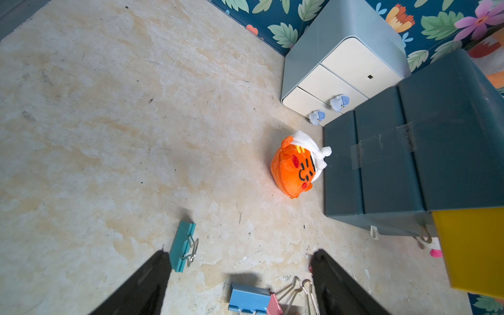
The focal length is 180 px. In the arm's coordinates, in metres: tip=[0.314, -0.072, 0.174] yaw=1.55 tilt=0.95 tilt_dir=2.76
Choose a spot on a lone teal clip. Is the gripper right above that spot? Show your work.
Lone teal clip: at (182, 246)
Spot straight below the gripper: (190, 246)
Gap right in the picture ~ -0.011 m
Gap up in the picture ~ 0.000 m
Picture right, in the arm's axes = (cos(yaw), sin(yaw)) = (cos(1.55), sin(1.55)) = (0.021, 1.000)
Picture up, in the arm's axes = (-sin(yaw), cos(yaw)) = (-1.000, 0.021)
Move = gap right * picture right + gap up * picture up = -0.011 * (0.021, 1.000) + 0.000 * (-1.000, 0.021) = (0.000, -0.011) m
Target = tip + move = (0.314, -0.072) + (0.000, -0.011) = (0.314, -0.083) m
Length of the move = sqrt(0.000**2 + (-0.011)**2) = 0.011 m
Lined up (within 0.02 m)? 0.011 < 0.02, so yes
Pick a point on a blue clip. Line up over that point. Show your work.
Blue clip: at (249, 299)
Spot straight below the gripper: (190, 246)
Gap right in the picture ~ 0.079 m
Gap up in the picture ~ -0.058 m
Picture right, in the arm's axes = (cos(yaw), sin(yaw)) = (cos(1.55), sin(1.55)) = (0.021, 1.000)
Picture up, in the arm's axes = (-sin(yaw), cos(yaw)) = (-1.000, 0.021)
Move = gap right * picture right + gap up * picture up = 0.079 * (0.021, 1.000) + (-0.058) * (-1.000, 0.021) = (0.060, 0.078) m
Target = tip + move = (0.314, -0.072) + (0.060, 0.078) = (0.374, 0.006) m
Length of the move = sqrt(0.060**2 + 0.078**2) = 0.098 m
Lined up before the move (within 0.02 m)? 0.098 >= 0.02, so no
